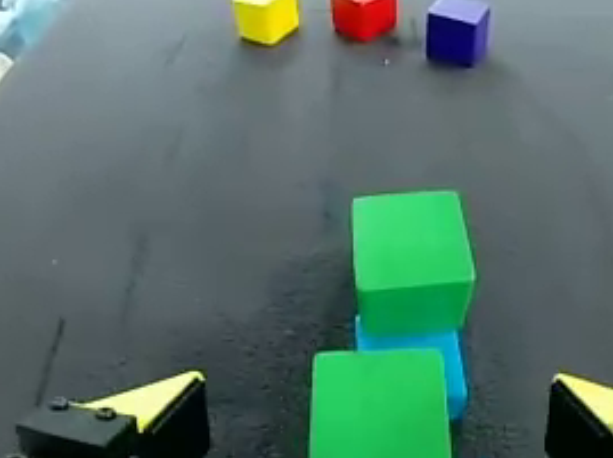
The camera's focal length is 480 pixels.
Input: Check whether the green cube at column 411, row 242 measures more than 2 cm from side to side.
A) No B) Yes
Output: B) Yes
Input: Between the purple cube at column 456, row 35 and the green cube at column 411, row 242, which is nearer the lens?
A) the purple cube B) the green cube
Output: B) the green cube
